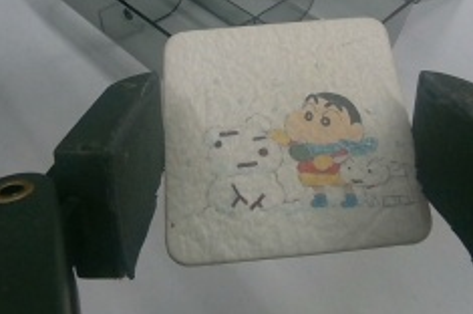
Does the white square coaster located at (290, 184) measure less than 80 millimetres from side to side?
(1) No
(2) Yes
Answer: 2
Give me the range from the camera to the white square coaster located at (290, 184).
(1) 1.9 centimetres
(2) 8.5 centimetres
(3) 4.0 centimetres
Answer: 2
